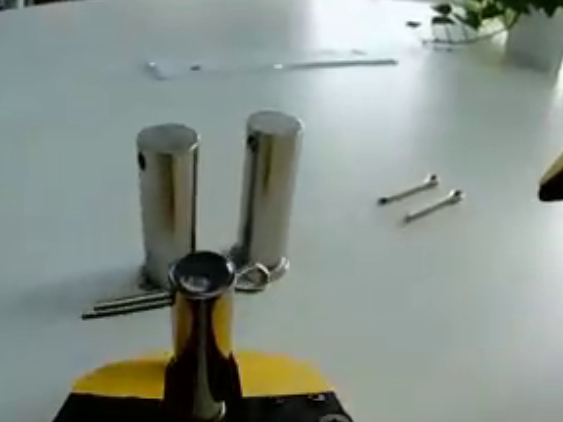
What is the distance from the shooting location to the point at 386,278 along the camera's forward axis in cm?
17.7

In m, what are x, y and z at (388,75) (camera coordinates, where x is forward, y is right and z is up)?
(0.428, 0.121, 0.144)

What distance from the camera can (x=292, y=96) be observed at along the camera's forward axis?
33.6 centimetres

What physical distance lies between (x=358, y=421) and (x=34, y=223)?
0.16m

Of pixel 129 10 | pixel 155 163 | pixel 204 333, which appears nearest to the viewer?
pixel 204 333

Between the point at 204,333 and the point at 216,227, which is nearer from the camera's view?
the point at 204,333

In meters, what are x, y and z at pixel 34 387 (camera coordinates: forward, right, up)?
(0.109, -0.076, -0.061)

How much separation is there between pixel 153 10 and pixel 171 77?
1.244 ft

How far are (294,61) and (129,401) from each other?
0.40 meters

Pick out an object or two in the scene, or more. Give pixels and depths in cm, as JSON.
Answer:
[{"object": "metal pin", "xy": [202, 317], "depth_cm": 8.2}]

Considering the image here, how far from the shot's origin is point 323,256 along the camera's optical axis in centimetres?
18.4

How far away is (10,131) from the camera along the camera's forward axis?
0.24m

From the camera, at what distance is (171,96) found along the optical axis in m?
0.31

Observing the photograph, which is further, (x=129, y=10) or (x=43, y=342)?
(x=129, y=10)

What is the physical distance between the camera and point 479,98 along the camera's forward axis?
41.6cm

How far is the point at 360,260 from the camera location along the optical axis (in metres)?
0.18

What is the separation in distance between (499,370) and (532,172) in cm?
20.1

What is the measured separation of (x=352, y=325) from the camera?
155 millimetres
